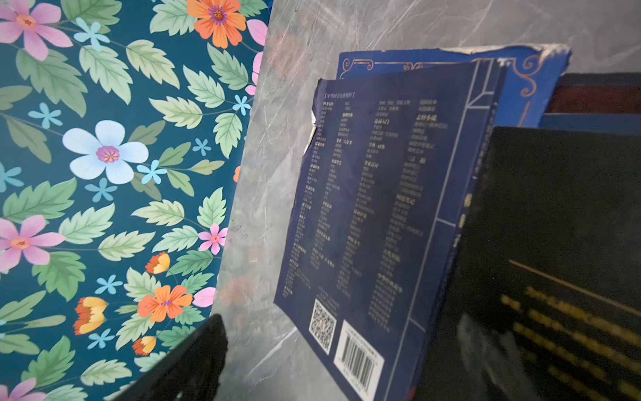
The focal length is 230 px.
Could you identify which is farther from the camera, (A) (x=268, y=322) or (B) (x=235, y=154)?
(B) (x=235, y=154)

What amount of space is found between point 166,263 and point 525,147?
521 millimetres

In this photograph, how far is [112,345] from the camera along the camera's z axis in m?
0.44

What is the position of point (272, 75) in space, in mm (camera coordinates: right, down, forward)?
(-78, -193, 387)

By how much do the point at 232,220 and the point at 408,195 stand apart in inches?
16.12

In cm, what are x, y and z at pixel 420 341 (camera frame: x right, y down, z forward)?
(5.1, 6.6, 11.6)

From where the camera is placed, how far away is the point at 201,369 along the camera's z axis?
0.292 feet

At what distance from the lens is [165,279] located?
1.480ft

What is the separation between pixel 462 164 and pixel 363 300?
0.302 ft

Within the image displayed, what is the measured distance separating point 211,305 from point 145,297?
118 mm

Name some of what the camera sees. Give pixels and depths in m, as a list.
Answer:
- blue book [370, 206]: 0.145 m

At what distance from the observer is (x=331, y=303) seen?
0.544 feet

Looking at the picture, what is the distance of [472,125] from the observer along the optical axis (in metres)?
0.10

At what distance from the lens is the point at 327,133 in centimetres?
18.5

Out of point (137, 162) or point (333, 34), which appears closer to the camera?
point (333, 34)

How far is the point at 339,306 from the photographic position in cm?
16.0

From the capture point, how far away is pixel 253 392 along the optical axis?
0.35 m
